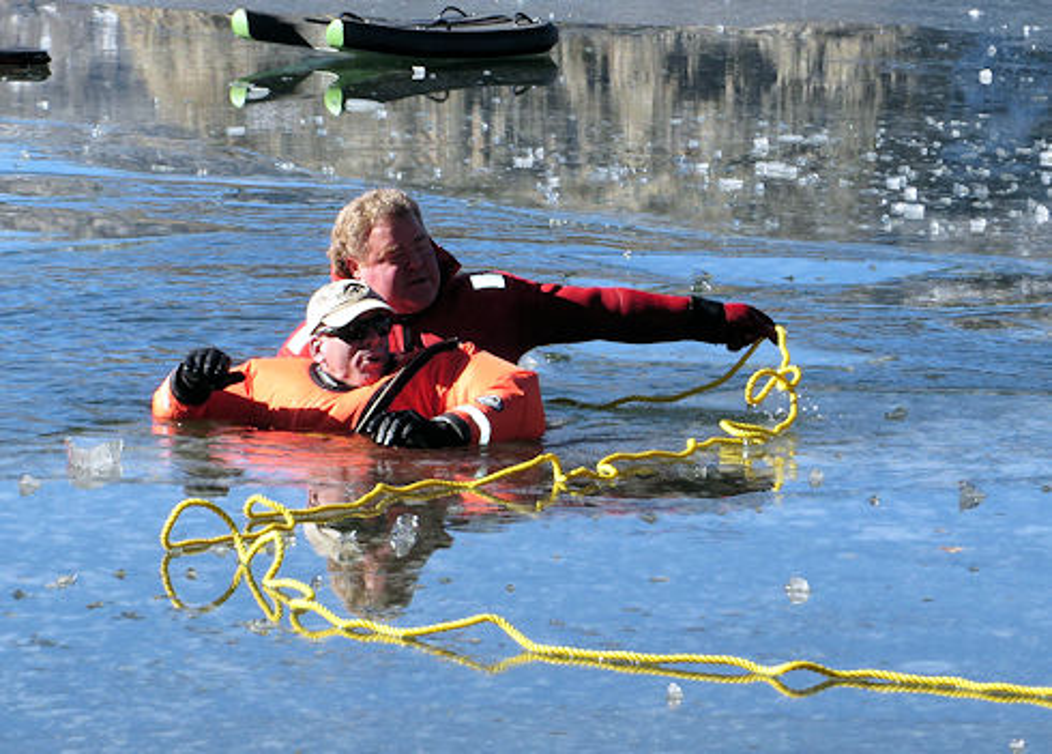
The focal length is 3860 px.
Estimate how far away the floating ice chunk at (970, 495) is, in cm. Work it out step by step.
Edge pixels: (968, 480), (968, 510)
Real size ~ 9.3 cm
Size in the image = 510 - 480 = 30 px
Distance from the camera = focal length * real size / size in the image = 3860 * 9.3 / 30 = 1196.6 cm
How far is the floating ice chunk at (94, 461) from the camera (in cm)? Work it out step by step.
Edge pixels: (66, 461), (122, 461)
Real size ~ 17.9 cm
Size in the image = 122 - 66 = 56 px
Distance from the camera = focal length * real size / size in the image = 3860 * 17.9 / 56 = 1233.8 cm
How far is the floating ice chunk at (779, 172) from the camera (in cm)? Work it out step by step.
Edge pixels: (754, 168), (798, 172)
Real size ~ 33.6 cm
Size in the image = sqrt((798 - 754)**2 + (172 - 168)**2) = 44 px
Distance from the camera = focal length * real size / size in the image = 3860 * 33.6 / 44 = 2947.6 cm
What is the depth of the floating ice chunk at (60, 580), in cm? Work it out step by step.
Edge pixels: (46, 584), (76, 580)
Real size ~ 7.6 cm
Size in the image = sqrt((76 - 46)**2 + (584 - 580)**2) = 30 px
Distance from the camera = focal length * real size / size in the image = 3860 * 7.6 / 30 = 977.9 cm
